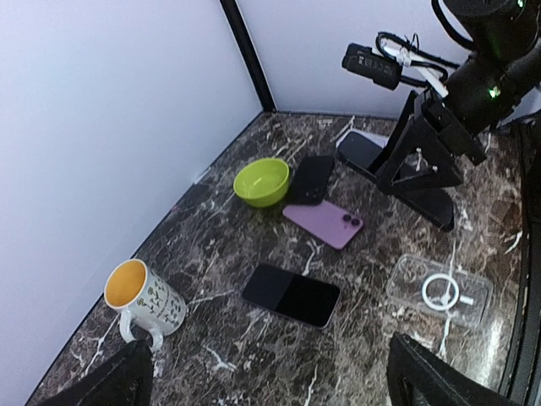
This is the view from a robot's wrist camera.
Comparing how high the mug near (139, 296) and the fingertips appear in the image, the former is higher.
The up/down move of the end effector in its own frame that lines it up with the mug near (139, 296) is 178 mm down.
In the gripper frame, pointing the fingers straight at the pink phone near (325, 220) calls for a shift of 103 mm to the right and 138 mm down.
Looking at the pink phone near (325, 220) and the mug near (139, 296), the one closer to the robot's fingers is the mug.
